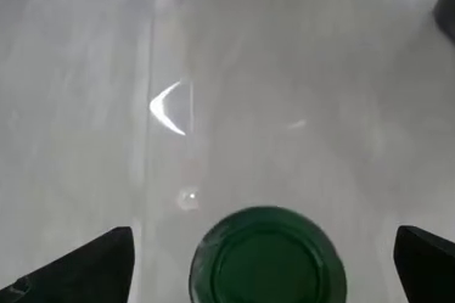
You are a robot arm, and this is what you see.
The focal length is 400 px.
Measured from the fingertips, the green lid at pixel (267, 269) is 0.6 cm away.
